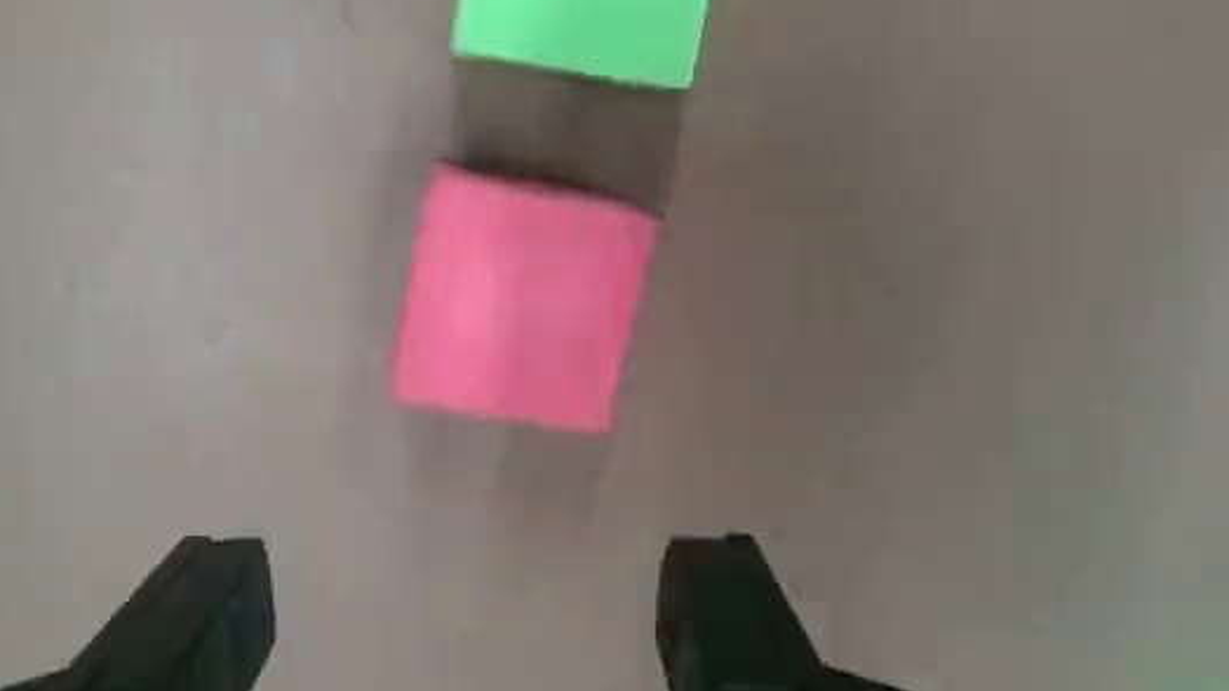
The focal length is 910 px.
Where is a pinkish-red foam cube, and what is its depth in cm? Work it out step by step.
Position in the image: (527, 276)
Endpoints: (498, 418), (546, 186)
Size in the image = sqrt((546 - 498)^2 + (418 - 186)^2) = 237 px
Physical size: about 6.1 cm
Depth = focal length * physical size / size in the image = 910 * 6.1 / 237 = 23.4 cm
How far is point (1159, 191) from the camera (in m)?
0.31
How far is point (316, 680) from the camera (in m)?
0.31
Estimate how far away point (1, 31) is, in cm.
26.2
